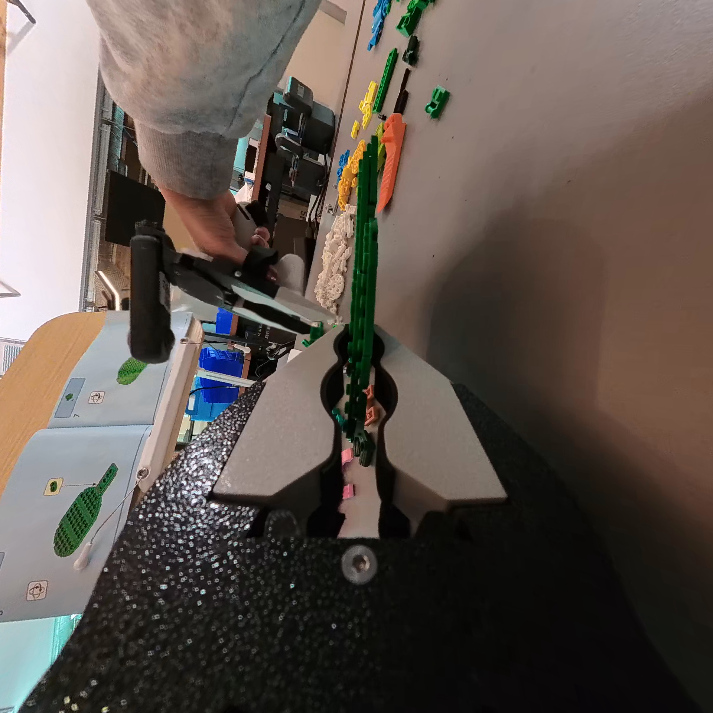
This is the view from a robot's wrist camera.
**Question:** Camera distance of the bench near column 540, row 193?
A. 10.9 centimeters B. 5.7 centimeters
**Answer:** A

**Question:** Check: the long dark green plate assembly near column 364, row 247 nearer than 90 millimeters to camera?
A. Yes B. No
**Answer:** B

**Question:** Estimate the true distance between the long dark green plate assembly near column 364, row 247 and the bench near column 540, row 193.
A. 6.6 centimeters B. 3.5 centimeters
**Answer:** A

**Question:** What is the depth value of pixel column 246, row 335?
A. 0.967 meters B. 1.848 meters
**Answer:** B

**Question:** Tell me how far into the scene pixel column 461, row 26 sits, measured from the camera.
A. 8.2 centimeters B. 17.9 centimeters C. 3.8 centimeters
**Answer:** B

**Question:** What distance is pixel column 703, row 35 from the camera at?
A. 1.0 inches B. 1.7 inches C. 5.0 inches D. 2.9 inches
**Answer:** D

